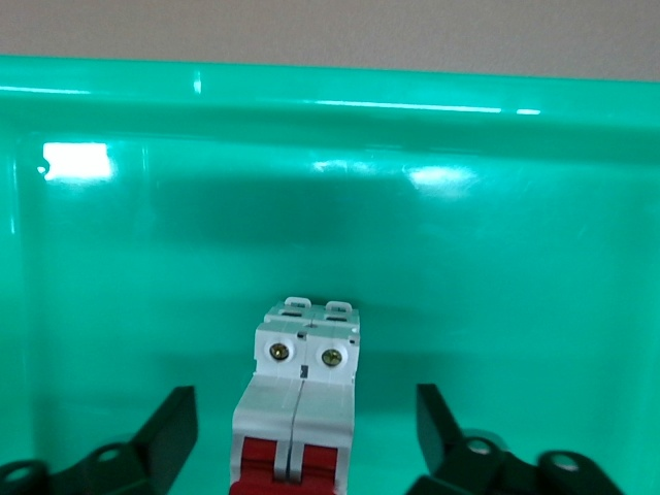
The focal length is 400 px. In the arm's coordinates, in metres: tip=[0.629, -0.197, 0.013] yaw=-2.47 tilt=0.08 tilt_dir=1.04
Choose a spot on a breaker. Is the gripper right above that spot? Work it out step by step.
Breaker: at (299, 413)
Where the gripper would land: (306, 394)
Gap right in the picture: about 0.003 m
Gap up in the picture: about 0.017 m (measured parallel to the ground, though from here the point appears below the landing spot)
Picture right, in the arm's axes = (cos(yaw), sin(yaw)) = (cos(-2.47), sin(-2.47)) = (-0.783, -0.622)
Picture up, in the arm's axes = (-sin(yaw), cos(yaw)) = (0.622, -0.783)
Move = gap right * picture right + gap up * picture up = 0.003 * (-0.783, -0.622) + 0.017 * (0.622, -0.783) = (0.008, -0.015) m
Target = tip + move = (0.629, -0.197) + (0.008, -0.015) = (0.637, -0.212) m
Length of the move = sqrt(0.008^2 + (-0.015)^2) = 0.017 m
Lined up (within 0.02 m)? 0.017 < 0.02, so yes
